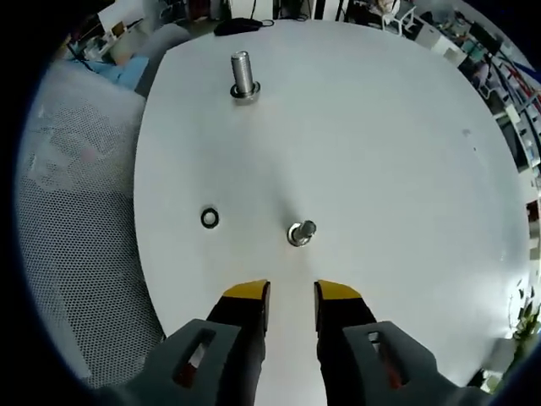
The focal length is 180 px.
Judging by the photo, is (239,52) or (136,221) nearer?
(239,52)

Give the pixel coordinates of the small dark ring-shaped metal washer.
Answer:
(210,217)

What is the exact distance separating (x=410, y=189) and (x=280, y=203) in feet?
0.485

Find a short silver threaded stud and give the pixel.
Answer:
(300, 233)

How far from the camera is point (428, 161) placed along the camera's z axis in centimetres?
17.7

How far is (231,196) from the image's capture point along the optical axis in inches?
6.28

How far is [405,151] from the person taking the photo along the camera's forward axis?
0.178 metres

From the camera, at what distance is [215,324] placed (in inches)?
2.37

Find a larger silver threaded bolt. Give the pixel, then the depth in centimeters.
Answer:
(243, 76), 15.0 centimeters

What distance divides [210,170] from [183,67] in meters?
0.253

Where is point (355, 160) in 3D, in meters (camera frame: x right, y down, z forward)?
(0.075, -0.045, 0.171)

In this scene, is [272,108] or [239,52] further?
[272,108]

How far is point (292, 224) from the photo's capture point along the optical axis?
15.4 centimetres

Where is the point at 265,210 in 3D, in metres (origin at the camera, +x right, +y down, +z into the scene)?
(-0.015, 0.006, 0.157)

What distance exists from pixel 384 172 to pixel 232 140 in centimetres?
16.5

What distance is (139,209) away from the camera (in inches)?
6.13

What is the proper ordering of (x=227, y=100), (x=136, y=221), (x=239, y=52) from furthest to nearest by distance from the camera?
(x=227, y=100) > (x=136, y=221) > (x=239, y=52)

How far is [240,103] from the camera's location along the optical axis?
188mm

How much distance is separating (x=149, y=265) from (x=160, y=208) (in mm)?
63

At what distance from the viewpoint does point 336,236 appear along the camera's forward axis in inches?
6.00
